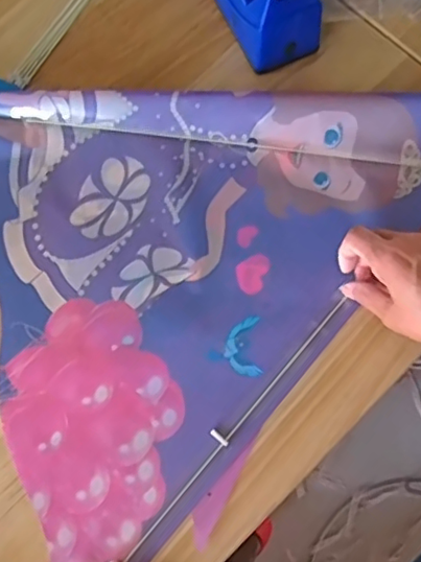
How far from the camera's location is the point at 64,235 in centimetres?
58.7

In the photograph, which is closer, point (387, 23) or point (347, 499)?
point (387, 23)

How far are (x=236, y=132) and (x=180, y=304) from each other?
179 mm

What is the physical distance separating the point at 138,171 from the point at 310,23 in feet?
0.71

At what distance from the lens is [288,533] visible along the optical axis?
3.278 ft

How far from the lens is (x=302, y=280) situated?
1.840 ft

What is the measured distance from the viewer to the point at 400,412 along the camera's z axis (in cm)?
105.2

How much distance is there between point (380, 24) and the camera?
0.64 m

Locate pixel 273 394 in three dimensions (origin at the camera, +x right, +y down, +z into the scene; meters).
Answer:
(0.055, 0.100, 0.537)

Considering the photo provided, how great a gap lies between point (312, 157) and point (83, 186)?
0.23m

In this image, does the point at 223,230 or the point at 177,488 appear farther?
the point at 223,230

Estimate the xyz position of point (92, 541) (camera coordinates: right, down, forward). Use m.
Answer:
(-0.096, 0.212, 0.499)

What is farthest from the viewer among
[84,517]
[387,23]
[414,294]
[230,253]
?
[387,23]

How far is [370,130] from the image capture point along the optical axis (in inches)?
23.36

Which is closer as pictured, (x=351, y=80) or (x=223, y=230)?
(x=223, y=230)

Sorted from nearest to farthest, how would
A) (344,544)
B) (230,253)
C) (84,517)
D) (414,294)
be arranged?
(414,294), (84,517), (230,253), (344,544)

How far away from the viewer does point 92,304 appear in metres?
0.56

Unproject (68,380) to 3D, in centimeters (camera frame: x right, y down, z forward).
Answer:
(-12.5, 8.8, 54.4)

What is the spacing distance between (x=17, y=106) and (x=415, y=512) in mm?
852

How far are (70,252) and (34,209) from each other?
0.06 meters

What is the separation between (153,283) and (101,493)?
0.19 m

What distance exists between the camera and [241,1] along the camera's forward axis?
0.59 m

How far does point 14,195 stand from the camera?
60.2 cm
